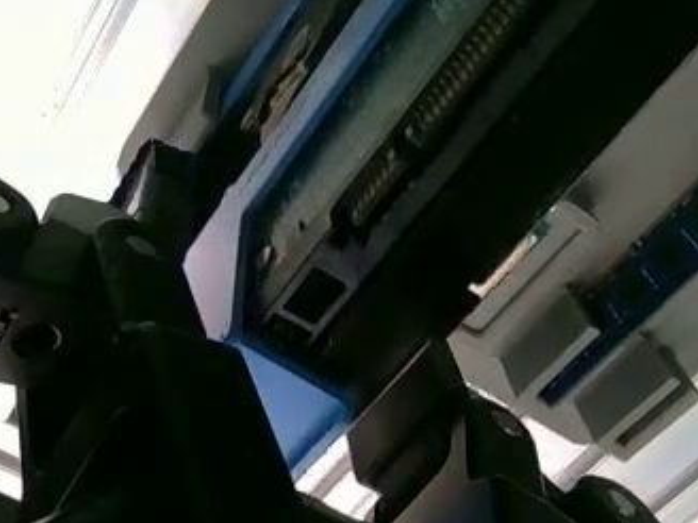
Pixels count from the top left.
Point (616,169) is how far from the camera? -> 10.8 in
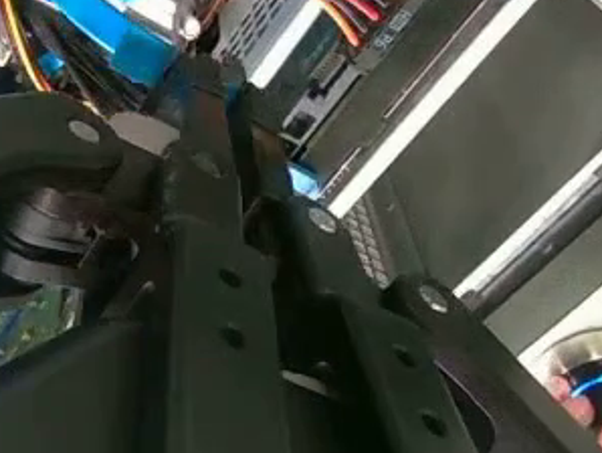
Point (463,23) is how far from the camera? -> 7.8 in
